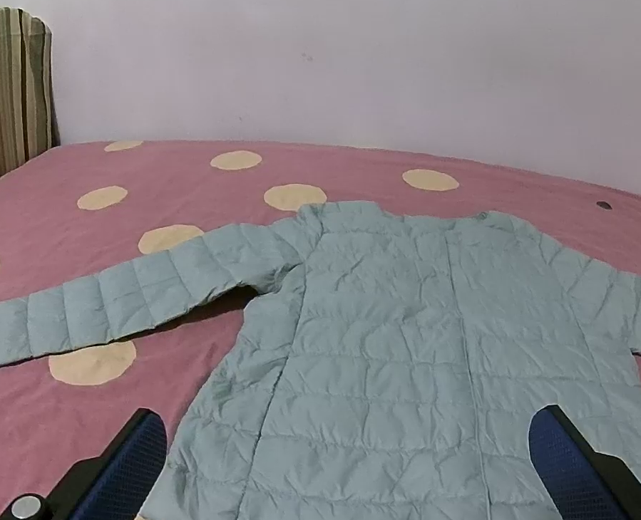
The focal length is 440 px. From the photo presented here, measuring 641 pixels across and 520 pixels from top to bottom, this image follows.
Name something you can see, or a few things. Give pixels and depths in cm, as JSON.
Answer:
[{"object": "pale blue-green quilted jacket", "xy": [385, 365], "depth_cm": 41.8}]

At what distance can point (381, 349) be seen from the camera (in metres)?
0.44

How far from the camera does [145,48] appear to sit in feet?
3.25

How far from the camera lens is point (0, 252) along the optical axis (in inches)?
25.06

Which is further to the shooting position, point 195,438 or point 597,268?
point 597,268

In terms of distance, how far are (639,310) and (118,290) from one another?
2.346ft

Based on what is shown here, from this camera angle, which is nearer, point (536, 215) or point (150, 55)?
point (536, 215)

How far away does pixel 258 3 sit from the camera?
34.92 inches

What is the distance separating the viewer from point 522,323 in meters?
0.47

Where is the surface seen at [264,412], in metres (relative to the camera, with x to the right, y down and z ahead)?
(-0.050, 0.131, 0.364)

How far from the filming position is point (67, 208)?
2.527ft

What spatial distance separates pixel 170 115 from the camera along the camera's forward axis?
106.8cm

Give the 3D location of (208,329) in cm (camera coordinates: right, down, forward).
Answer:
(-12.8, 7.8, 48.9)

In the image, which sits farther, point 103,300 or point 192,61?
point 192,61

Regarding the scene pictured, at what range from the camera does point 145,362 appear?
1.435 feet

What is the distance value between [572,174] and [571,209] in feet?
0.63

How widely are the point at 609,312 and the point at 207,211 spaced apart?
0.65 m

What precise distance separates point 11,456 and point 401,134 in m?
0.94
